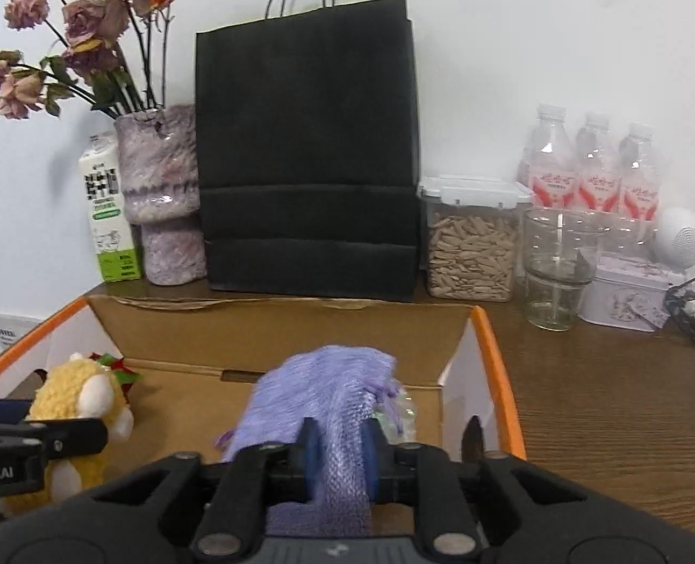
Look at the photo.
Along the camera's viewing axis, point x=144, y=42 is 37 cm out.
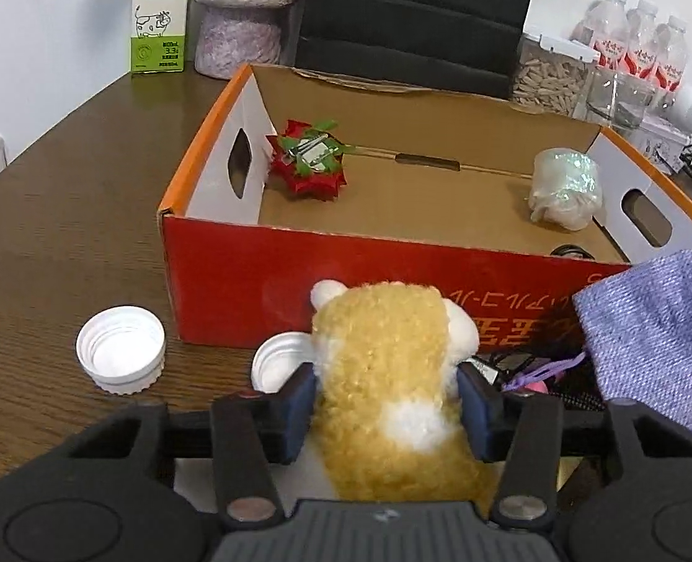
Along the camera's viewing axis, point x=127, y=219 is 28 cm out.
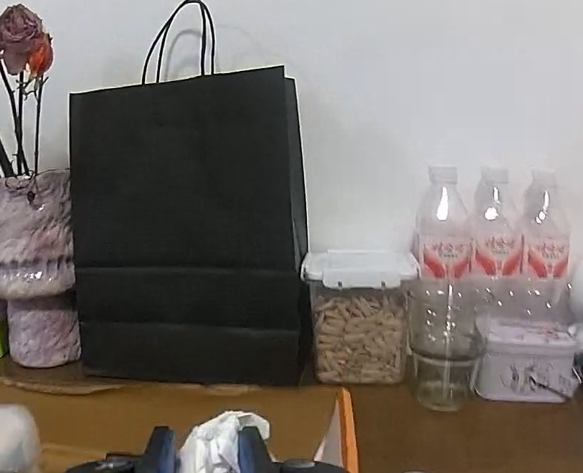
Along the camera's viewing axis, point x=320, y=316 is 55 cm out.
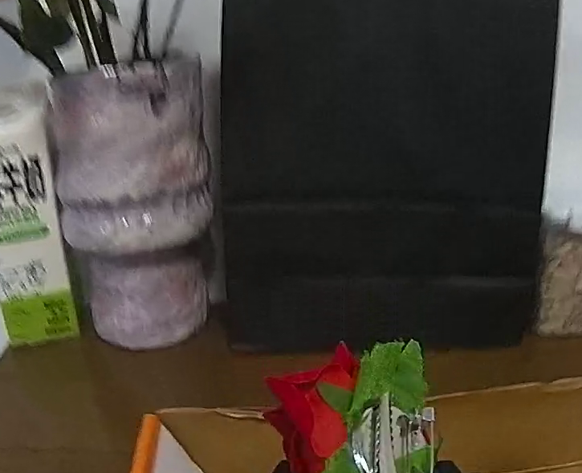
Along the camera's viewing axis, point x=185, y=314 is 52 cm out.
